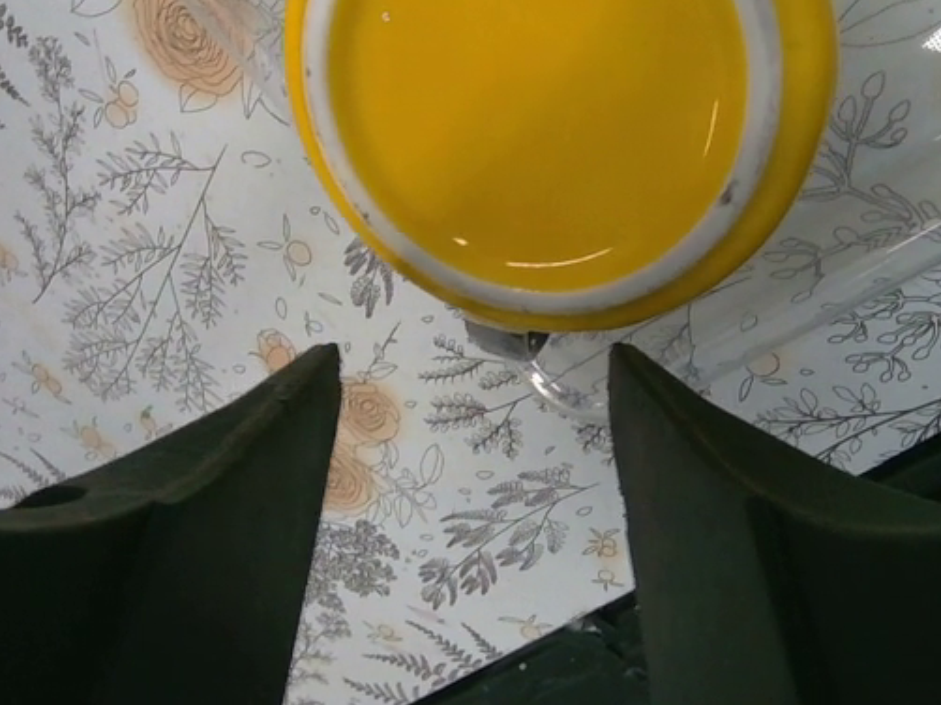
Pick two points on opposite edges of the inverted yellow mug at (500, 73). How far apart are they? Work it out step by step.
Physical size ≈ 7.9 cm
Edge pixels: (289, 73), (835, 73)
Size in pixels = 835 - 289 = 546 px
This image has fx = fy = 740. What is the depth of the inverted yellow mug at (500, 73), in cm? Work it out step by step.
Depth = focal length × physical size / size in pixels = 740 × 7.9 / 546 = 10.7 cm
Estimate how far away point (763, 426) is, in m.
0.215
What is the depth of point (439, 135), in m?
0.112
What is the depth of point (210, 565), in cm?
8.5
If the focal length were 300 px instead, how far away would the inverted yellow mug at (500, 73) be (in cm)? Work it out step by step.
Depth = focal length × physical size / size in pixels = 300 × 7.9 / 546 = 4.3 cm
